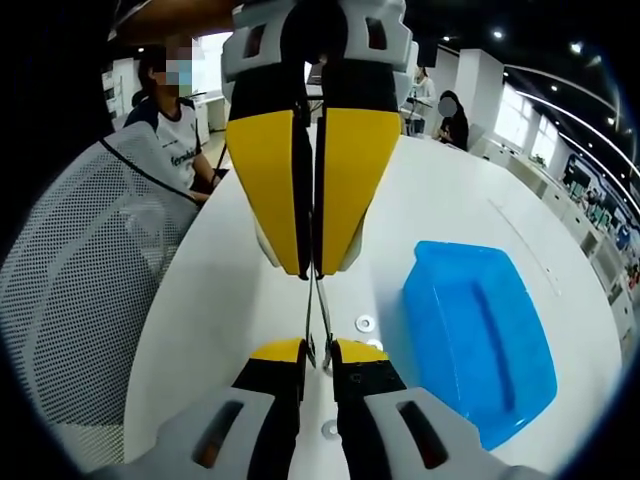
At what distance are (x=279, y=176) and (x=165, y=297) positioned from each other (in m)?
0.184

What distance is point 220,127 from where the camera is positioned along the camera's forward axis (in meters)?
3.324

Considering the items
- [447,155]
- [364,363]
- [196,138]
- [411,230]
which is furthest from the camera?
[196,138]

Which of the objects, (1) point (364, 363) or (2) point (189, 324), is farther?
(2) point (189, 324)

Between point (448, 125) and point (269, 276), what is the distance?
95.23 inches

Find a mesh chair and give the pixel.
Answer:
(91, 281)

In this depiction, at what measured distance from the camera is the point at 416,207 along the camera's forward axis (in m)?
0.302

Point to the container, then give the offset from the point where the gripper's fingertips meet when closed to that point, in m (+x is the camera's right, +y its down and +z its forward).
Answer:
[425,301], offset (0.072, -0.020, 0.014)

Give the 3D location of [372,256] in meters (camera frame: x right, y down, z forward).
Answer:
(0.053, 0.012, 0.219)

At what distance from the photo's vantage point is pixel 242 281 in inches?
7.16

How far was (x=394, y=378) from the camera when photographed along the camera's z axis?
0.066 meters

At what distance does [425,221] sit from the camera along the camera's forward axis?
278mm

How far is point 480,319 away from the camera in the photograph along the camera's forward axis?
16.1 centimetres

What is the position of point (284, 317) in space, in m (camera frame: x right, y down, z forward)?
(-0.030, 0.058, 0.161)

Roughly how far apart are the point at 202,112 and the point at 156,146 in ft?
11.329

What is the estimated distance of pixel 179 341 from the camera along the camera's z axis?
129mm

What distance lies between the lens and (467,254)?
0.540 ft

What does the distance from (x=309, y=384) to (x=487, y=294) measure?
20.3 cm

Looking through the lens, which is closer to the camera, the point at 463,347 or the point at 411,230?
the point at 463,347
